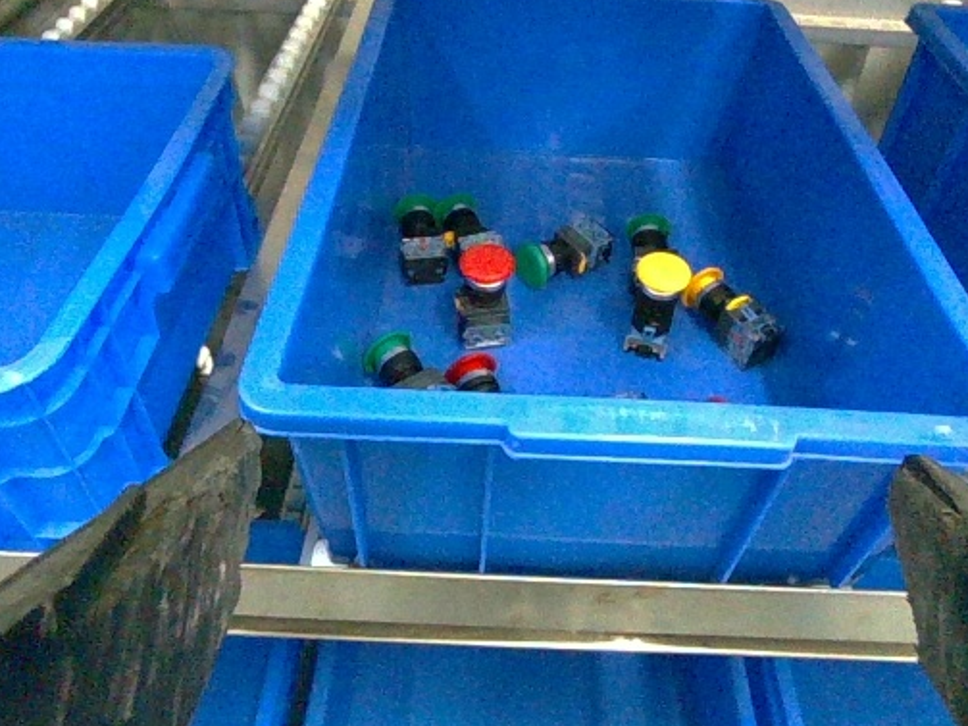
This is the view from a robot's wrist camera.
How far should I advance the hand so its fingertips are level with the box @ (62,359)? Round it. Estimated 0.22 m.
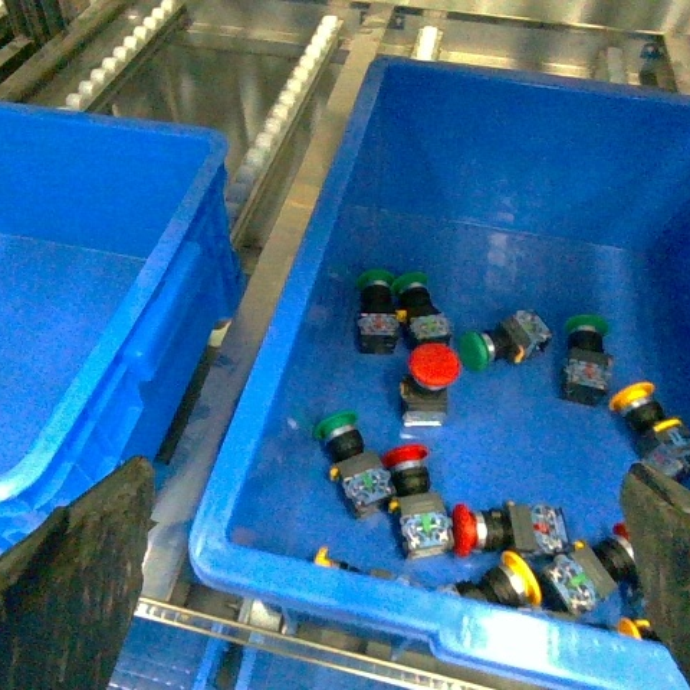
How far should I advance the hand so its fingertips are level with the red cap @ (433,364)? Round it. Estimated 0.31 m.
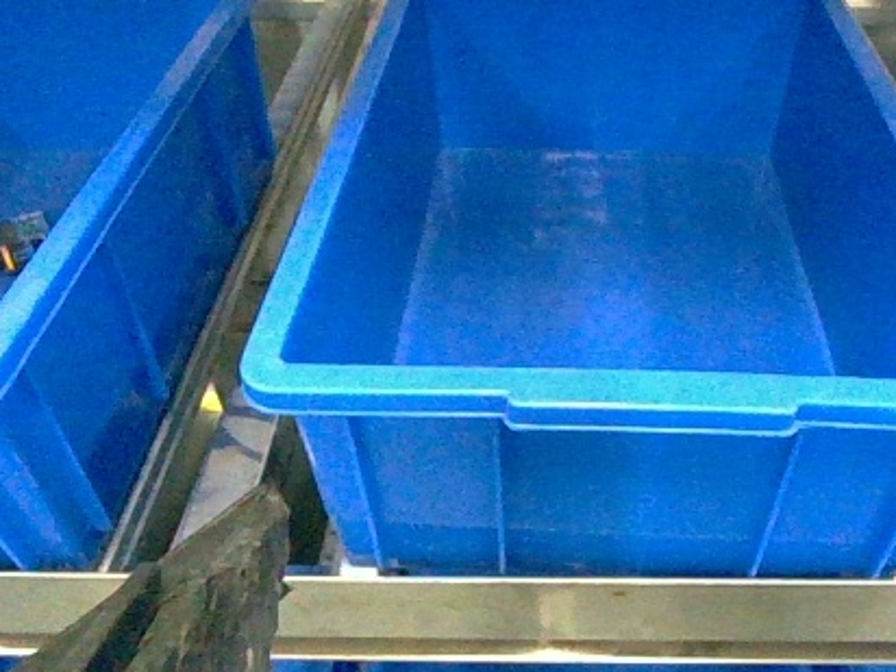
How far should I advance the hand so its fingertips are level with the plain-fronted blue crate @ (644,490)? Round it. Estimated 0.26 m.
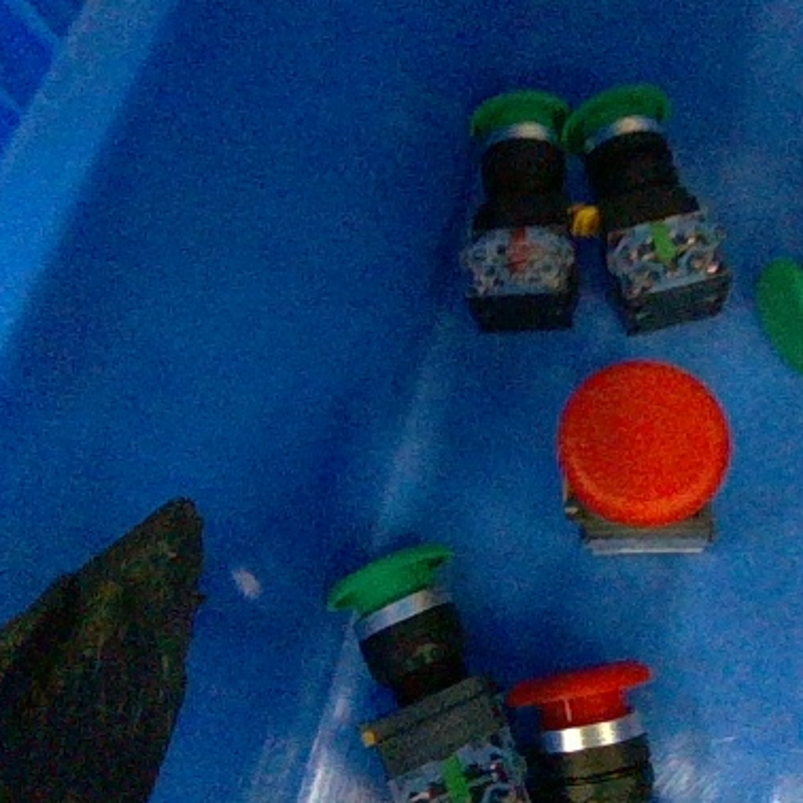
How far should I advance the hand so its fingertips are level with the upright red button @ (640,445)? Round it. Estimated 0.08 m.
